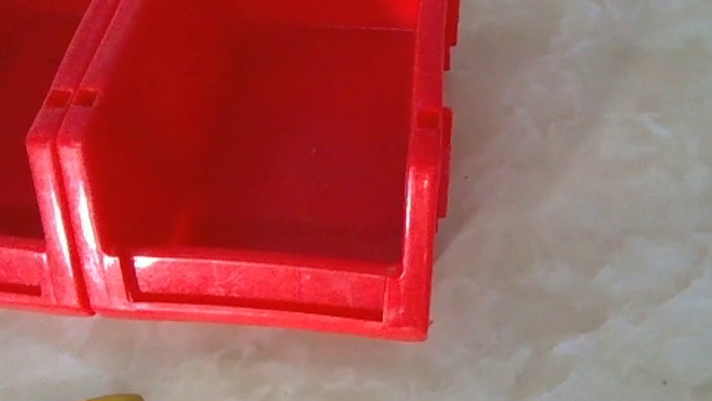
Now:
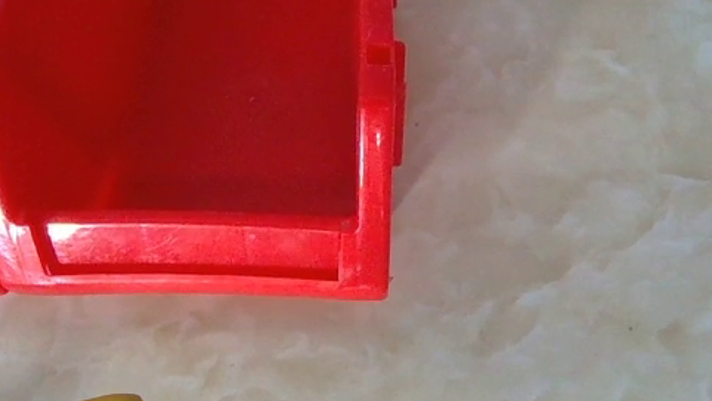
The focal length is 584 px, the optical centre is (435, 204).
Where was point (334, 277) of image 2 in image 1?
[379, 318]
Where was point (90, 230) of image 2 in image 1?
[168, 263]
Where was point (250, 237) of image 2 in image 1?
[305, 277]
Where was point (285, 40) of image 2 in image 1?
[349, 97]
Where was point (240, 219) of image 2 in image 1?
[300, 259]
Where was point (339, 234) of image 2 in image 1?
[384, 279]
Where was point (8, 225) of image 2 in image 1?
[102, 256]
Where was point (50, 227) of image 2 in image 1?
[136, 259]
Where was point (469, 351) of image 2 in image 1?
[504, 395]
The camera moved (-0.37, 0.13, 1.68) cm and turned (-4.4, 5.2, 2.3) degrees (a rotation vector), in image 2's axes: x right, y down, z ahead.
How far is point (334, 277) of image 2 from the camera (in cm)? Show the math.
Same point in image 1: (379, 318)
Lens distortion: small
With the camera's turn undone = (379, 318) rotated by (4.4, -5.2, -2.3) degrees = (330, 276)
Disparity in x = 330 - 334 = -4 px, too small to triangulate
Estimated depth ~ 18.4 cm
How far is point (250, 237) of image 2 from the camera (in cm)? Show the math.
Same point in image 1: (305, 277)
Lens distortion: small
With the camera's turn undone = (305, 277) rotated by (4.4, -5.2, -2.3) degrees = (251, 239)
Disparity in y = 239 - 237 = 2 px, too small to triangulate
Estimated depth ~ 17.9 cm
